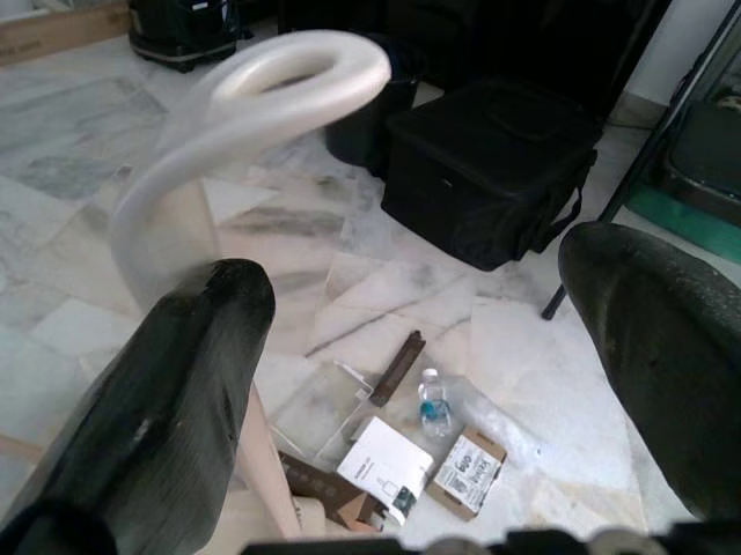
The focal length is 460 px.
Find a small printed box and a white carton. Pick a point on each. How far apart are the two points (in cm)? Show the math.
Small printed box: at (466, 470), depth ≈ 72.8 cm
White carton: at (386, 459), depth ≈ 73.3 cm
Offset in the image plane ≈ 12.7 cm
Depth offset = 73.3 − 72.8 = 0.5 cm
Distance = √(offset in the image plane² + depth offset²) = √(12.7² + 0.5²) = 12.7 cm
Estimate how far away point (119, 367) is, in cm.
6.4
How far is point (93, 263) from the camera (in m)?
0.968
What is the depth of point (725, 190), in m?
0.717
